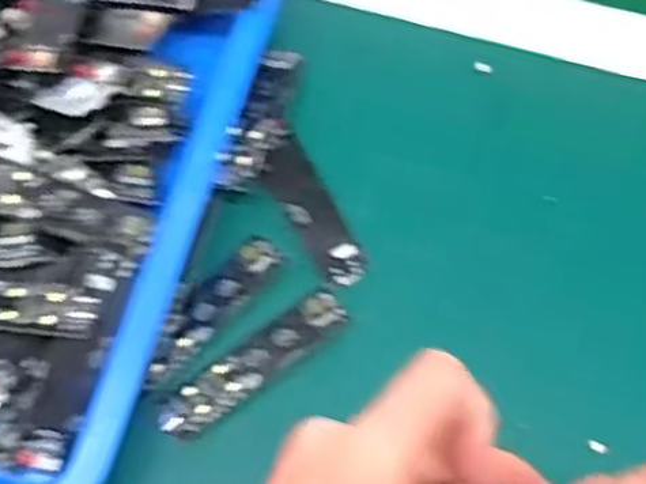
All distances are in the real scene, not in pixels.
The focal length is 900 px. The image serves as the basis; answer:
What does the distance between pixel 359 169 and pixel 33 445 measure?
19.4cm

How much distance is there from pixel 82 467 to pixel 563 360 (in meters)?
0.227

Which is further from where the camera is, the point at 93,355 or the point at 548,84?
the point at 548,84

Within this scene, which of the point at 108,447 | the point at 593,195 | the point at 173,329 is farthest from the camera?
the point at 593,195

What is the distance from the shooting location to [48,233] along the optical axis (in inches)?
14.66

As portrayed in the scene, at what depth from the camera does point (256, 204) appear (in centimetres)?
42.1

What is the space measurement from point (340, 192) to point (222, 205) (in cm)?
5.8

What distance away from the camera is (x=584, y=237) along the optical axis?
0.434 metres

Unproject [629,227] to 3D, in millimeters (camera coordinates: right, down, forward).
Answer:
(149, -7, 432)

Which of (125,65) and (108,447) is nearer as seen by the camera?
(108,447)

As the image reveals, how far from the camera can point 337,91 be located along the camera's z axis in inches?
17.88

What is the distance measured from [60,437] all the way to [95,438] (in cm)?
2.8

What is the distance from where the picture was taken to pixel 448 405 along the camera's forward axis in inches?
10.86

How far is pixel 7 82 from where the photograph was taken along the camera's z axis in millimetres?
408

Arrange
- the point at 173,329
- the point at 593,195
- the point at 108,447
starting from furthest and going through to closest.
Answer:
1. the point at 593,195
2. the point at 173,329
3. the point at 108,447

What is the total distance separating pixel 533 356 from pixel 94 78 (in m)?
0.247

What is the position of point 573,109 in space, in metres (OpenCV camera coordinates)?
(0.128, -0.068, 0.456)

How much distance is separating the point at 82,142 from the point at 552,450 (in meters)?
0.263

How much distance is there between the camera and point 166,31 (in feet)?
1.410

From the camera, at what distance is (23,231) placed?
1.215 feet

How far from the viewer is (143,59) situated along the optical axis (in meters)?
0.428

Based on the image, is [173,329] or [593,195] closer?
[173,329]

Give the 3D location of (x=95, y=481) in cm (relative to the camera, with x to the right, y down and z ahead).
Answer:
(-8.7, 9.2, 34.8)
